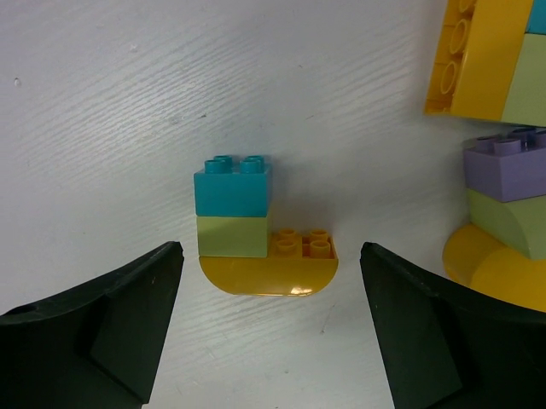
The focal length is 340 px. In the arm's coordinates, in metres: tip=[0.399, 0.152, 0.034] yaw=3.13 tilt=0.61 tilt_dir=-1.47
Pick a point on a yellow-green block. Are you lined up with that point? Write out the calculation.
Yellow-green block: at (223, 236)
Going straight down, the gripper lands at: (270, 247)
Error right in the image ≈ -0.020 m
Error up in the image ≈ 0.006 m
Image right, in the arm's axes = (cos(yaw), sin(yaw)) = (cos(3.13), sin(3.13)) = (-1.000, 0.012)
Image up, in the arm's axes = (-sin(yaw), cos(yaw)) = (-0.012, -1.000)
Move = error right × image right + error up × image up = -0.020 × (-1.000, 0.012) + 0.006 × (-0.012, -1.000) = (0.020, -0.006) m
Target = tip + move = (0.399, 0.152) + (0.020, -0.006) = (0.419, 0.146) m
Distance to move = √(0.020² + (-0.006)²) = 0.021 m
Lined up (within 0.02 m)? 0.021 ≥ 0.02, so no
